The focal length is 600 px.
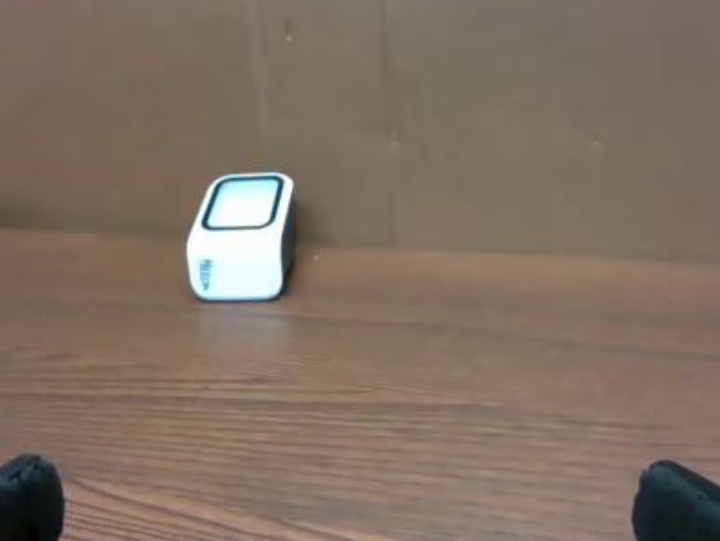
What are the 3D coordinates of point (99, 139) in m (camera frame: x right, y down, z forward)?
(-0.320, -0.160, 0.728)

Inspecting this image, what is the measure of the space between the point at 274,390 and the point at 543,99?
36.2 cm

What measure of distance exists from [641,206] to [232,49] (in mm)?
442

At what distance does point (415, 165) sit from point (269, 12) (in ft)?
0.70

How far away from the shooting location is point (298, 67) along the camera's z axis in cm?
61.5

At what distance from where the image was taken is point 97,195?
2.511 ft

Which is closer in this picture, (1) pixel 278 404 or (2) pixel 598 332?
(1) pixel 278 404

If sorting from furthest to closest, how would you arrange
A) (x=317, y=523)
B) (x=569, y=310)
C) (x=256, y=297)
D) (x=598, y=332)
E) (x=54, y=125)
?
1. (x=54, y=125)
2. (x=256, y=297)
3. (x=569, y=310)
4. (x=598, y=332)
5. (x=317, y=523)

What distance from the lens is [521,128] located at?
1.902 feet

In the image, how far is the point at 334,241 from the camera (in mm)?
691

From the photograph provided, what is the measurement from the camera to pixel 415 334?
0.50m

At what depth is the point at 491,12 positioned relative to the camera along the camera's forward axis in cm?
54.2

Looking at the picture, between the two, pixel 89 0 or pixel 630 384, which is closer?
pixel 630 384

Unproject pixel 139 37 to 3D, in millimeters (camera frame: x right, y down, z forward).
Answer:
(-242, -255, 653)

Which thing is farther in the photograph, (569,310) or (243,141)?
(243,141)

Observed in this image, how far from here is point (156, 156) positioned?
2.341 ft

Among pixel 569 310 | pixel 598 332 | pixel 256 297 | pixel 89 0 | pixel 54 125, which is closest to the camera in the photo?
pixel 598 332

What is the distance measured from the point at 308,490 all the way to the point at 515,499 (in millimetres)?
118

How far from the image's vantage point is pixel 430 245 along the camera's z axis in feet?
2.16

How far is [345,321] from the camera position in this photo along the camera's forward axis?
0.53m

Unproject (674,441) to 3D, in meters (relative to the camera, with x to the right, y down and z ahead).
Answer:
(0.191, 0.104, 0.366)

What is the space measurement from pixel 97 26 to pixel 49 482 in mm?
692

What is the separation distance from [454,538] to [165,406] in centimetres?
22.6
